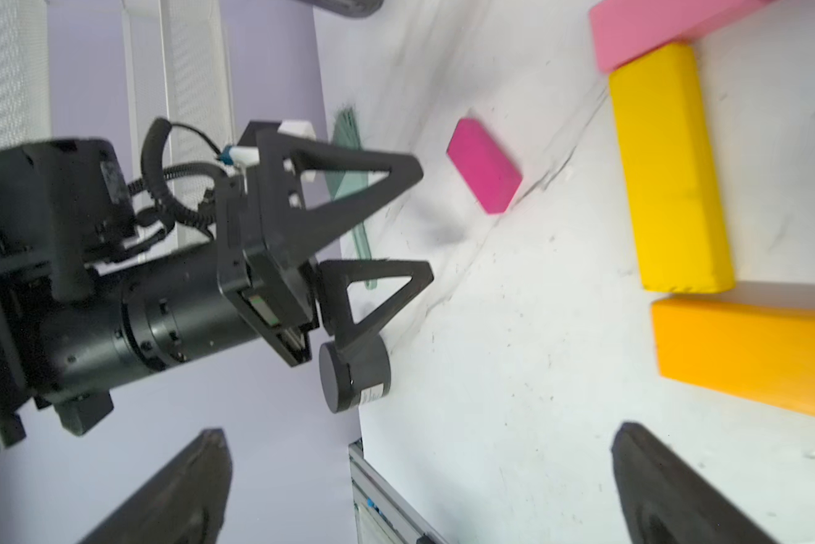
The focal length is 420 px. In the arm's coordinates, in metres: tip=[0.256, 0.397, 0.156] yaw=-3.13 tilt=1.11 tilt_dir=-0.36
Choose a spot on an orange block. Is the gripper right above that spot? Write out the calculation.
Orange block: at (762, 357)
Where the gripper would land: (719, 340)
Offset right in the picture ≈ 0.013 m
Offset up in the picture ≈ -0.001 m
Picture right, in the arm's axes = (cos(yaw), sin(yaw)) = (cos(-3.13), sin(-3.13)) = (-1.000, -0.012)
Picture up, in the arm's axes = (-sin(yaw), cos(yaw)) = (0.012, -1.000)
Move = offset right · picture right + offset up · picture up = 0.013 · (-1.000, -0.012) + (-0.001) · (0.012, -1.000) = (-0.013, 0.001) m
Target = tip + move = (0.256, 0.397) + (-0.013, 0.001) = (0.243, 0.398) m
Distance to move = √((-0.013)² + 0.001²) = 0.013 m
Lined up (within 0.02 m)? 0.013 < 0.02, so yes
